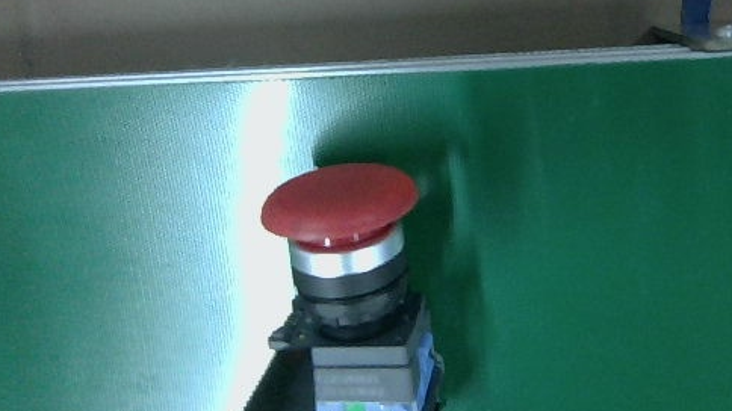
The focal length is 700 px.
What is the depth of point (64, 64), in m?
0.275
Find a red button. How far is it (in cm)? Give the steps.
Pixel: (336, 206)
Opposite edges: (261, 212), (415, 203)
Span in pixels = √((415 - 261)² + (212 - 203)²) = 154 px
True span ≈ 3.7 cm
Depth = focal length × true span / span in pixels = 700 × 3.7 / 154 = 16.8 cm
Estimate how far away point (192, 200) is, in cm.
20.3
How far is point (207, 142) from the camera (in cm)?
19.8
